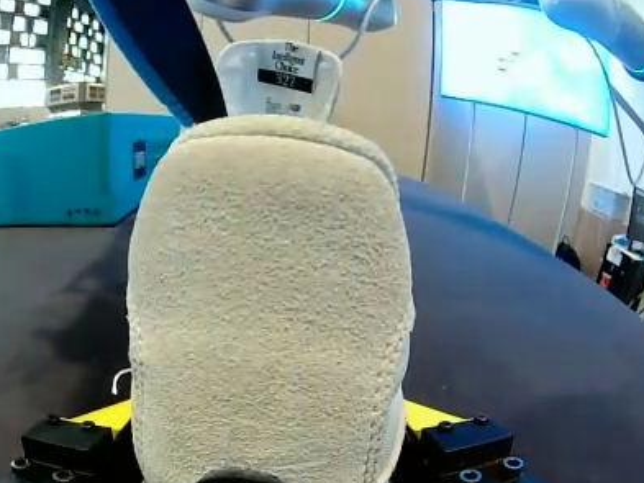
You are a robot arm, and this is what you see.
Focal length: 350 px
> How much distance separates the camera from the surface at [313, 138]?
7.1 centimetres
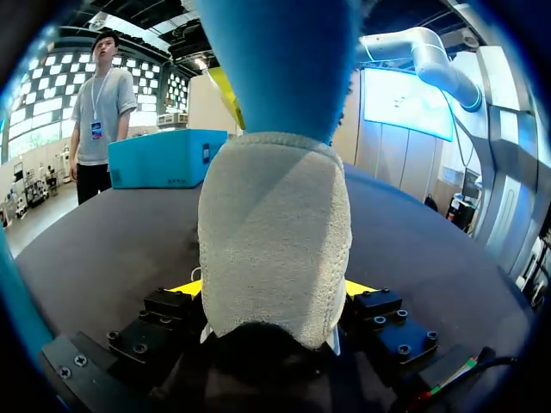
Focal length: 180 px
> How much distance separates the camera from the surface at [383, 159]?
203.5 centimetres
